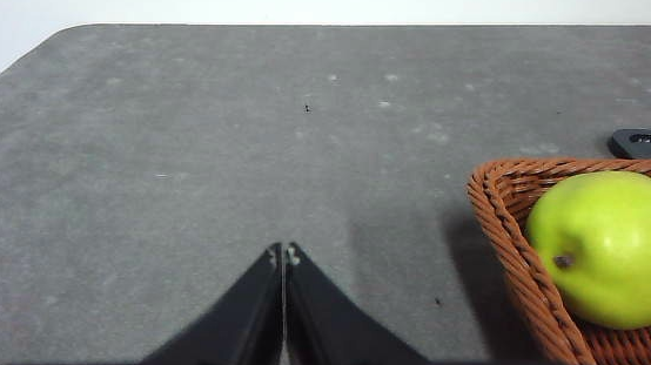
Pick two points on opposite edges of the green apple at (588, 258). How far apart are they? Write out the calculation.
Physical size ≈ 6.8 cm
Edges: (588, 174), (588, 319)
Size in pixels = 319 − 174 = 145 px
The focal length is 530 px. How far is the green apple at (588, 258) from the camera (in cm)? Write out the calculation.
Distance from the camera = focal length × physical size / size in pixels = 530 × 6.8 / 145 = 24.9 cm
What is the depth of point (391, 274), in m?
0.316
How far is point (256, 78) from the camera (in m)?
0.588
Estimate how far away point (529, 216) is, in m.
0.266
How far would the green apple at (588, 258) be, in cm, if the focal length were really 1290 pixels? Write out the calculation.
Distance from the camera = focal length × physical size / size in pixels = 1290 × 6.8 / 145 = 60.5 cm
